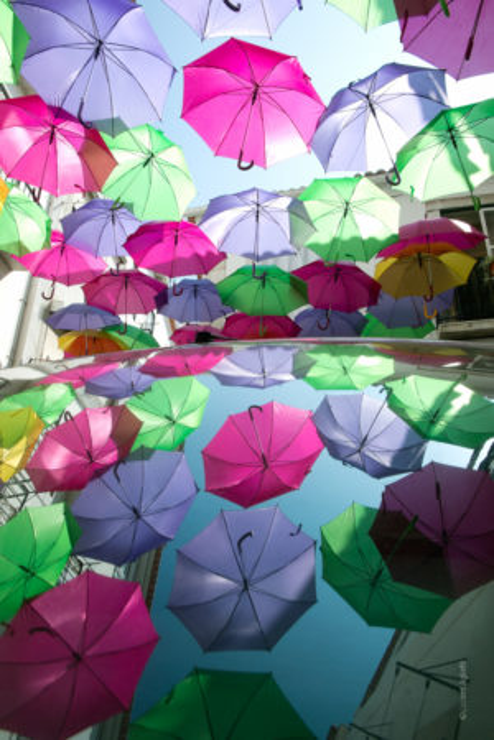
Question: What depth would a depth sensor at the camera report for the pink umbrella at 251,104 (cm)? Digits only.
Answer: 495

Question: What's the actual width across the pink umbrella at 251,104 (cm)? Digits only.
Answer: 99

